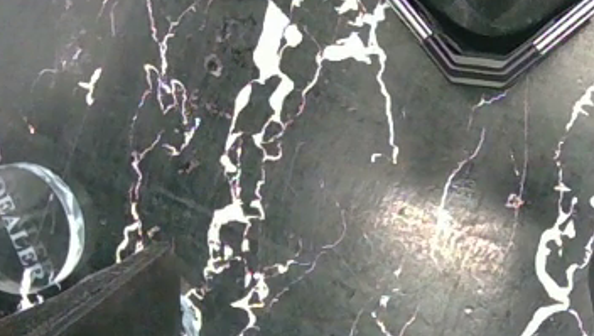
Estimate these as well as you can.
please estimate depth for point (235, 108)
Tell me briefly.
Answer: Approximately 0.305 m.
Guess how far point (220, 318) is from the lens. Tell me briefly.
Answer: Roughly 0.320 m from the viewpoint.
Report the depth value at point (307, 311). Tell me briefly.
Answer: Around 0.306 m.
